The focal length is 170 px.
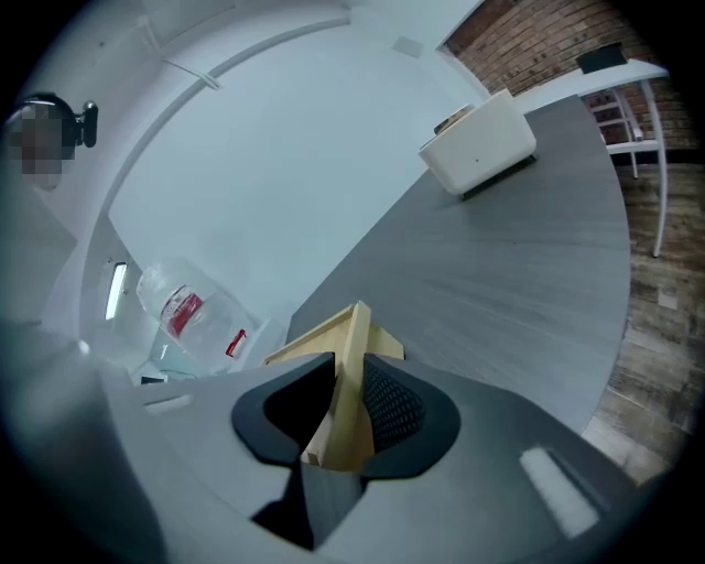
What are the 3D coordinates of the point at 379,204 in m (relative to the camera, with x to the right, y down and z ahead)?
(0.136, -0.363, 0.774)

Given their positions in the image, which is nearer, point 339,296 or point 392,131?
point 339,296

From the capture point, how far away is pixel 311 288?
2.520 ft

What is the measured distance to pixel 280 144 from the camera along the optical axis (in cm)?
61.7

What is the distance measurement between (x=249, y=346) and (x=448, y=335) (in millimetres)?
575

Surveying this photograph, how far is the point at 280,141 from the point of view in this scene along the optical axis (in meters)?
0.613

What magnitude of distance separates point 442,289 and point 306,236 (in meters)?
0.652

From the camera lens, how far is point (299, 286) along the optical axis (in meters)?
0.754

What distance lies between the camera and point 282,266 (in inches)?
28.35

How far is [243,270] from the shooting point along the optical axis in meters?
0.680

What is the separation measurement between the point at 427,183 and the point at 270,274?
773 millimetres

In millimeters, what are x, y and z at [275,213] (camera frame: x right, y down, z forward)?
(-337, -288, 673)

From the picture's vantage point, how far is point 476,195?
9.96 inches

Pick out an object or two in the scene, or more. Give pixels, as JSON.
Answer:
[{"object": "box", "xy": [350, 331]}]

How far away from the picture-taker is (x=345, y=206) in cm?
74.0

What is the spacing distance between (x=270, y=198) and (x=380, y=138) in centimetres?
64.0

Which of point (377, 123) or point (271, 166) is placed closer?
point (271, 166)

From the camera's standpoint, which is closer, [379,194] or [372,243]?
[372,243]
